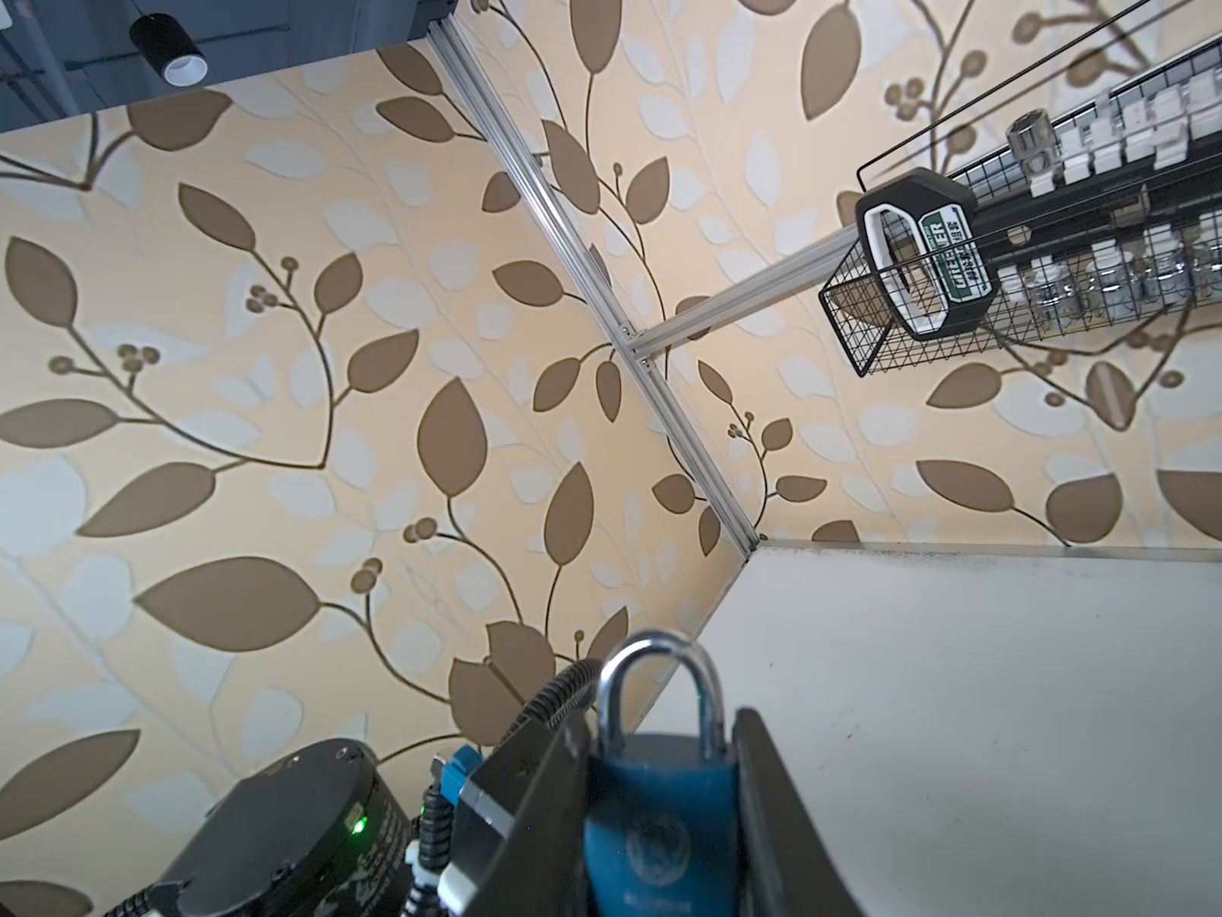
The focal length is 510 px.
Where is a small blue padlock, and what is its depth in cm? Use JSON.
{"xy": [664, 781], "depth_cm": 7.4}
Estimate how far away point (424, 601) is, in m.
0.678
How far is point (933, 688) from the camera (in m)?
0.560
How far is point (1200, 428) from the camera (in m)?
0.478
